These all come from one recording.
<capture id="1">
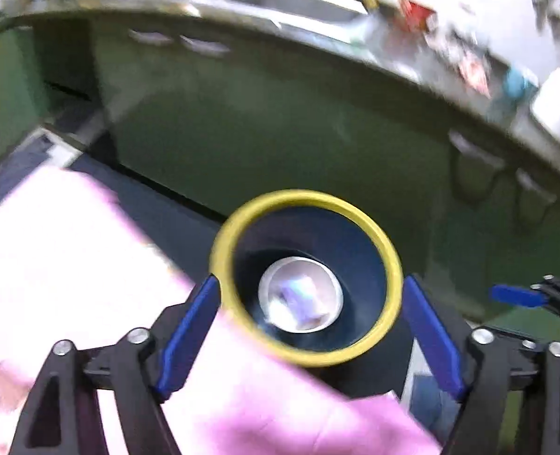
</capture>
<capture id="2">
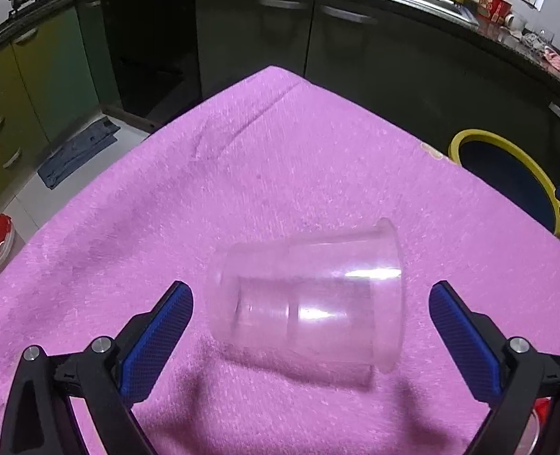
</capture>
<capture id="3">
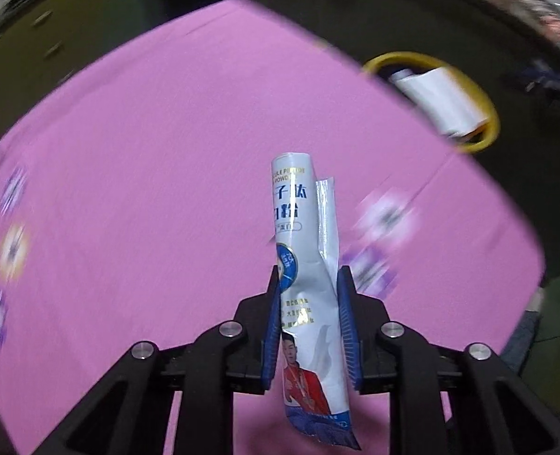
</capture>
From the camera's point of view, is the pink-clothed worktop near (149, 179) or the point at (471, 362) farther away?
The pink-clothed worktop near (149, 179) lies farther out.
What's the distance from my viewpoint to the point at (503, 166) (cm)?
About 66.7 centimetres.
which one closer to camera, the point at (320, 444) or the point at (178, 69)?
It looks like the point at (320, 444) is nearer.
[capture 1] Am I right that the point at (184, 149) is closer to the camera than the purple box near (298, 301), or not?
No.
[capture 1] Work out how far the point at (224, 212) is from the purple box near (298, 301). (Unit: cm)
Roughly 67.6 centimetres.
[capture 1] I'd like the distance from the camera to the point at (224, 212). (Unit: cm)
The point at (224, 212) sits about 106.2 centimetres away.
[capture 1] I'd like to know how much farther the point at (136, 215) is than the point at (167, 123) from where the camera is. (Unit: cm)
Roughly 28.1 centimetres.
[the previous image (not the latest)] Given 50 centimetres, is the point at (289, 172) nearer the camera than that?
Yes.
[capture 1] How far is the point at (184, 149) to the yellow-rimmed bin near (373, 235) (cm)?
Estimated: 69.3 centimetres.
